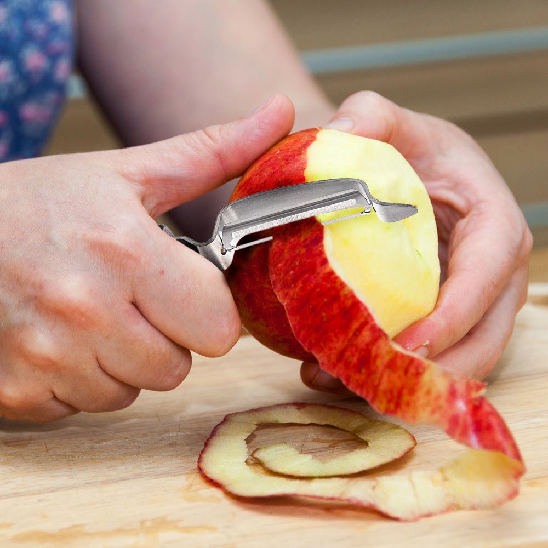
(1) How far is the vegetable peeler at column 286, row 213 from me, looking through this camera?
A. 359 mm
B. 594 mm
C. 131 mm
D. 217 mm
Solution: A.
